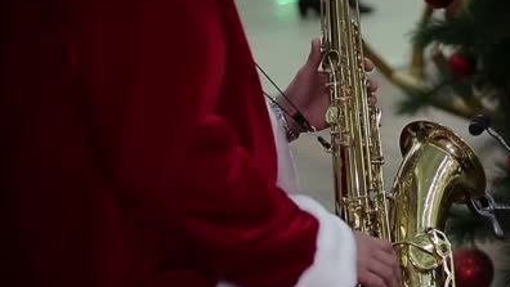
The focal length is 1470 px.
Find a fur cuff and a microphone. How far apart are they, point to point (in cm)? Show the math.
Fur cuff: at (321, 274), depth ~ 193.0 cm
Microphone: at (487, 200), depth ~ 240.5 cm
Difference in the image plane ~ 26.7 cm
Depth difference = 240.5 - 193.0 = 47.5 cm
Total distance = sqrt(difference in the image plane**2 + depth difference**2) = sqrt(26.7**2 + 47.5**2) = 54.5 cm
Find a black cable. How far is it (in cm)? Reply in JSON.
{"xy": [295, 107], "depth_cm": 227.8}
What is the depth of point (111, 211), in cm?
185.9
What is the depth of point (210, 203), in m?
1.823
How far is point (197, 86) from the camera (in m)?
1.806
